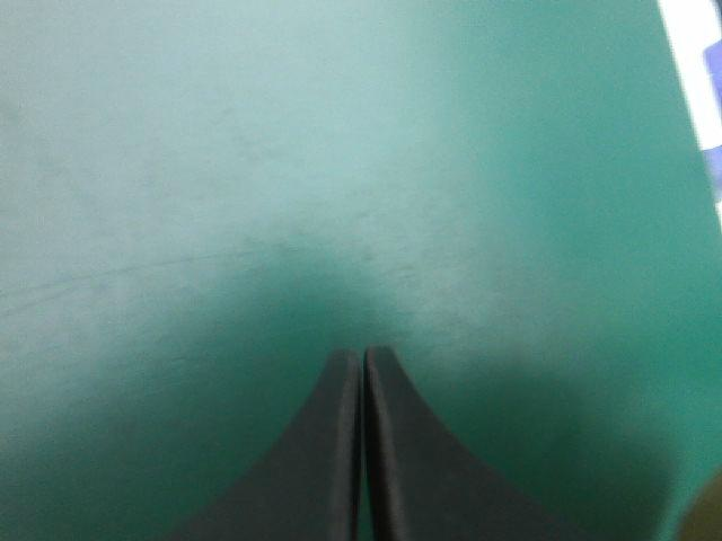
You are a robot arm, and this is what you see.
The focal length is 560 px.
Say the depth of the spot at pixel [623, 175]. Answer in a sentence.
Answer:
The camera is separated from the spot at pixel [623, 175] by 47.1 centimeters.
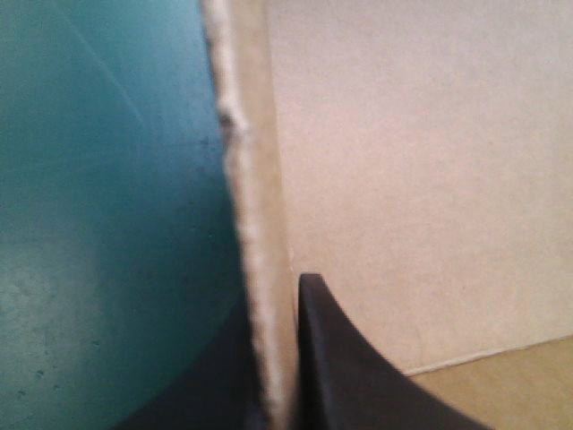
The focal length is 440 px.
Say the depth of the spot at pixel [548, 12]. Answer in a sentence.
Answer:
The camera is separated from the spot at pixel [548, 12] by 25.0 centimeters.
